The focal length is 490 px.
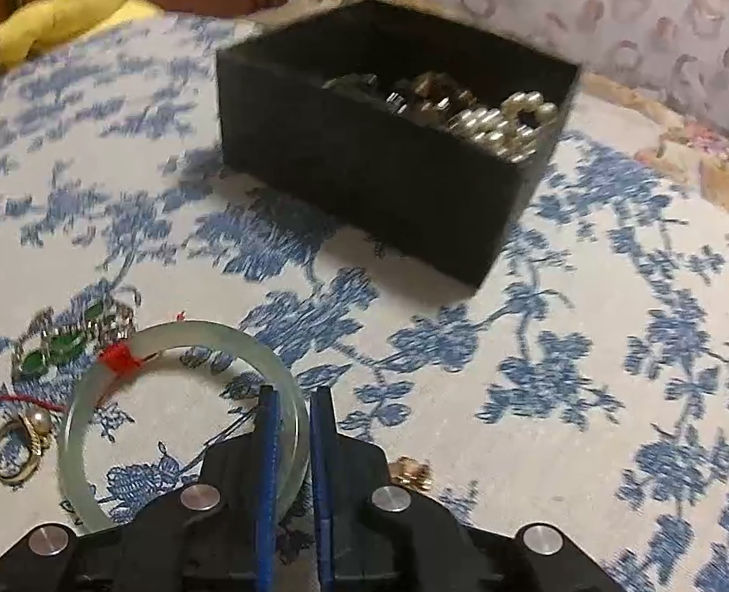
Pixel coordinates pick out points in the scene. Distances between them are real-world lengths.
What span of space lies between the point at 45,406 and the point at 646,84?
2182mm

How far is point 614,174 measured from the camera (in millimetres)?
251

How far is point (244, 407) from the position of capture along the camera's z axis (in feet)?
0.459

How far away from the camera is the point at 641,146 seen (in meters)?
0.928

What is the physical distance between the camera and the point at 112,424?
0.128 meters

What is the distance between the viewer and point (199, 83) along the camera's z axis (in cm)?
27.0

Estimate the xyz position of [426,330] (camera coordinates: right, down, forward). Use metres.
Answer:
(0.021, 0.012, 0.167)

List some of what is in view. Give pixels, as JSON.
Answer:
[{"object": "gold ring", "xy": [20, 449]}, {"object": "green-stone chain", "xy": [64, 339]}, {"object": "pale green jade bangle", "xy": [171, 351]}]

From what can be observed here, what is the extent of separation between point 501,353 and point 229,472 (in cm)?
10.6

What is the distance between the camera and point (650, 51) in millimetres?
1541

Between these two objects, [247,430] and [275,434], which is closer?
[275,434]

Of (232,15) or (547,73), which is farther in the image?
(232,15)

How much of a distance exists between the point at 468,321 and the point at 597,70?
2042mm

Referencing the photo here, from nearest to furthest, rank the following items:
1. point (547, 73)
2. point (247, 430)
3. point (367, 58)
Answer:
point (247, 430) → point (547, 73) → point (367, 58)

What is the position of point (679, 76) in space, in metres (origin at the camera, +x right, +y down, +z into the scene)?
(1.323, -0.859, 1.536)

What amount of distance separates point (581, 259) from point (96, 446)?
0.657 ft

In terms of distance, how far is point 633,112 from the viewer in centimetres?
104.0

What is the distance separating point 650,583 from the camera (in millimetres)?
113
